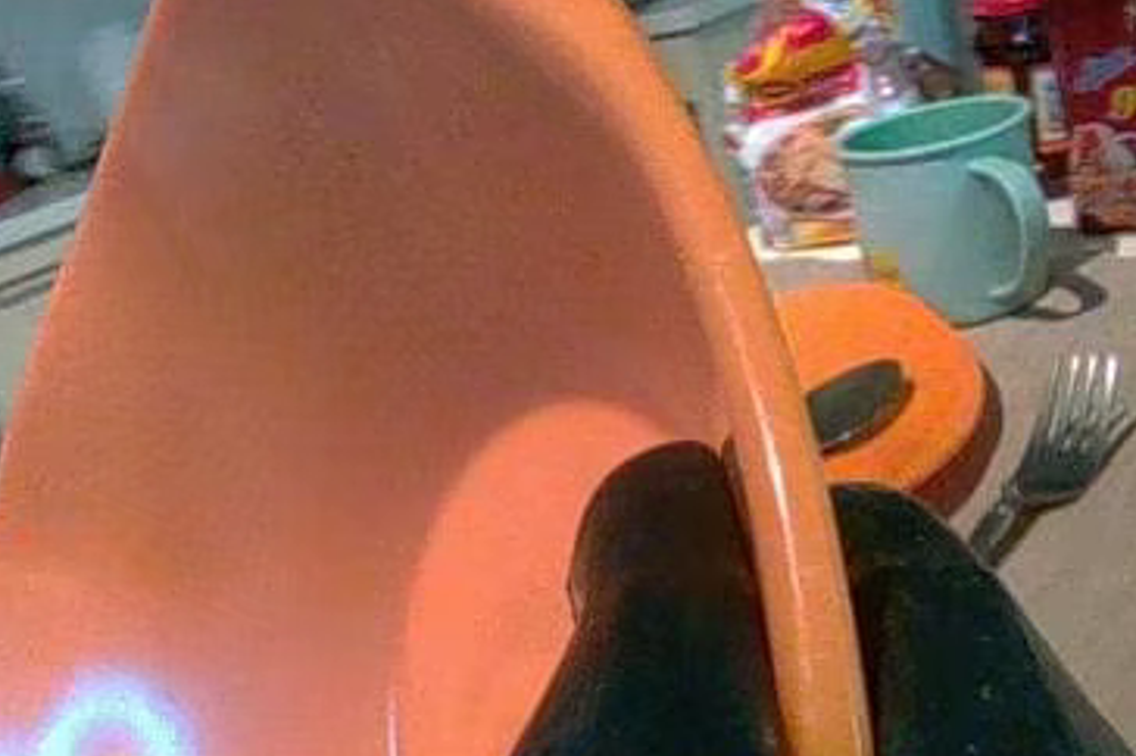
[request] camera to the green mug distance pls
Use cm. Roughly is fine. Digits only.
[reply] 51
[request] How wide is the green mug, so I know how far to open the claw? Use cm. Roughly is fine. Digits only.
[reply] 8
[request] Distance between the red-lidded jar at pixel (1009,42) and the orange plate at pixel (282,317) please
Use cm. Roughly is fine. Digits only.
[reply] 54
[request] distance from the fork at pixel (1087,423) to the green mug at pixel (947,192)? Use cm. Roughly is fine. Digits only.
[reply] 12
